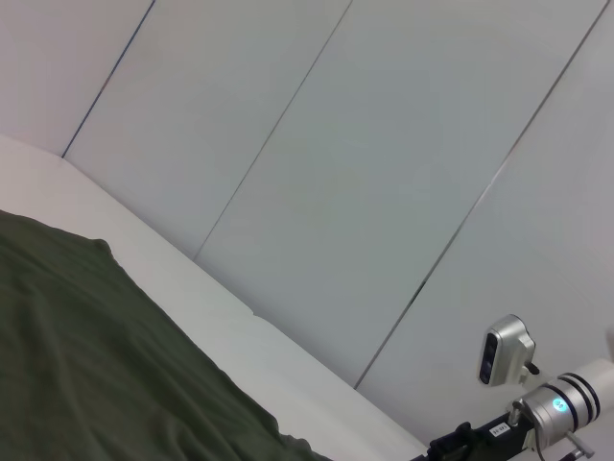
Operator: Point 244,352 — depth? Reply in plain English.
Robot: Measured from the camera, point 244,352 is 77 centimetres away.
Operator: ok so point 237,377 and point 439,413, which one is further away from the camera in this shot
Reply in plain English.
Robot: Between point 237,377 and point 439,413, the greater distance from the camera belongs to point 439,413.
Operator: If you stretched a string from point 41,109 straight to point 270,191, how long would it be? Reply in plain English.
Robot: Point 41,109 and point 270,191 are 48 centimetres apart.
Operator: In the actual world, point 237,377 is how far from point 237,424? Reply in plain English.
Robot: The real-world distance between point 237,377 and point 237,424 is approximately 14 centimetres.
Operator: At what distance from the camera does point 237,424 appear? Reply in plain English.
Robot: The z-distance from the camera to point 237,424 is 54 centimetres.
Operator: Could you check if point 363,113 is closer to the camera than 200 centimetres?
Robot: yes
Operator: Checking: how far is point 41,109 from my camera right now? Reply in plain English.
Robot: The estimated depth of point 41,109 from the camera is 113 centimetres.
